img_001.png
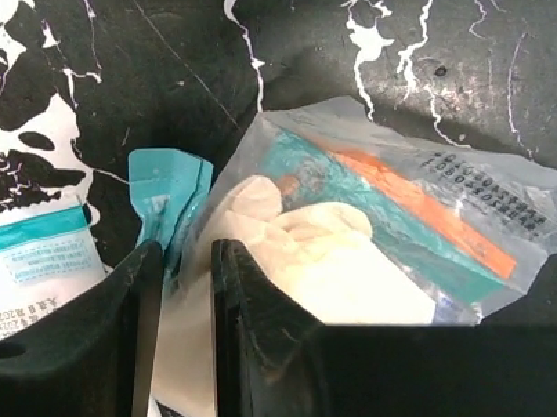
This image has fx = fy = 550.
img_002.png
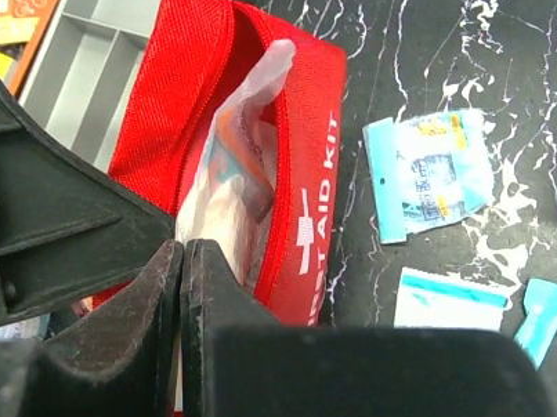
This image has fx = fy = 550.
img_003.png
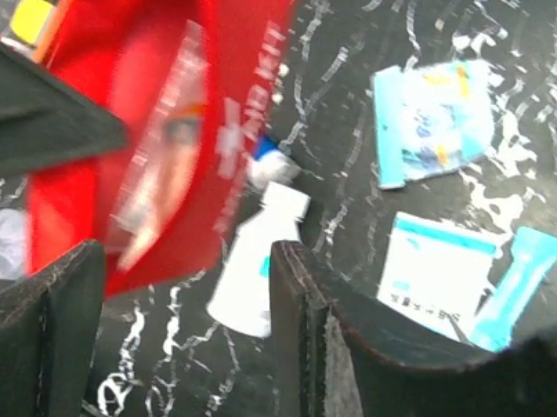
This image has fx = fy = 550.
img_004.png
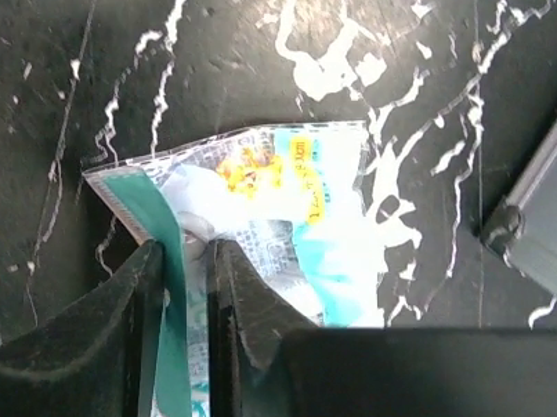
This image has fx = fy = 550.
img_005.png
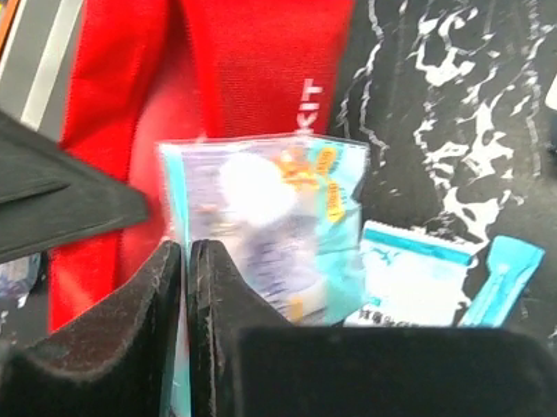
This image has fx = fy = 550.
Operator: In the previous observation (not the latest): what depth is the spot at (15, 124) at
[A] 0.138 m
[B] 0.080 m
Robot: A
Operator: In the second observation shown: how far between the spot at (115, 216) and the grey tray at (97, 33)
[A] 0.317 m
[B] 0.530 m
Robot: A
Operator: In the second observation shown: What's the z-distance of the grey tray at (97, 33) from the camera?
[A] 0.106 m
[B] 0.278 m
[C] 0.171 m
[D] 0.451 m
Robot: D
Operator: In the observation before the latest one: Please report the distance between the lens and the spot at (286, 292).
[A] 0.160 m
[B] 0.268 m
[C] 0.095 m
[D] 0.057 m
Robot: A
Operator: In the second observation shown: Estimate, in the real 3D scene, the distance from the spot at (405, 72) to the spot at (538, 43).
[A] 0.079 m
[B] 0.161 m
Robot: A
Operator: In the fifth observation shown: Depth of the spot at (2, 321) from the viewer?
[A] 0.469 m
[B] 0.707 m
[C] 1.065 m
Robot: A
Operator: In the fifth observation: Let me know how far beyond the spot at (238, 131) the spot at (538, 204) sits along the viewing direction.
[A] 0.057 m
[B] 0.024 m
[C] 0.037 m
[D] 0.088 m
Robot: D
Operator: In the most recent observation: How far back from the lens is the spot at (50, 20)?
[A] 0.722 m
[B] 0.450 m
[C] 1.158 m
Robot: B
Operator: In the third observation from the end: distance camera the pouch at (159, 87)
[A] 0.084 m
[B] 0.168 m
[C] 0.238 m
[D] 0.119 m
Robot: C
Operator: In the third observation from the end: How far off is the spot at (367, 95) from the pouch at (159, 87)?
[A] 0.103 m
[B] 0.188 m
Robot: B
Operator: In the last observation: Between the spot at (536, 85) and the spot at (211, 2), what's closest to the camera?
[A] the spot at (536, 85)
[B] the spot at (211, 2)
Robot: B
